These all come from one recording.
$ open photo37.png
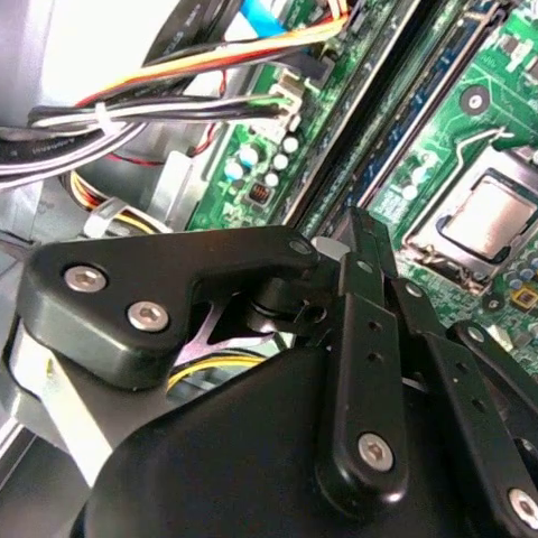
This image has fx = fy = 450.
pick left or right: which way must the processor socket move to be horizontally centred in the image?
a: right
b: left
b: left
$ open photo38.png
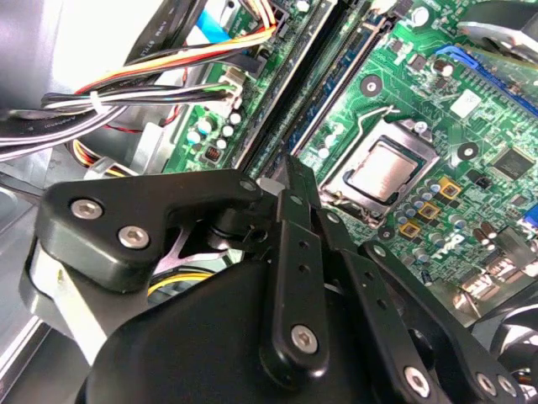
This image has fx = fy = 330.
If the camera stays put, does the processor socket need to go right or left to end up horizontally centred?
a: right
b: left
b: left
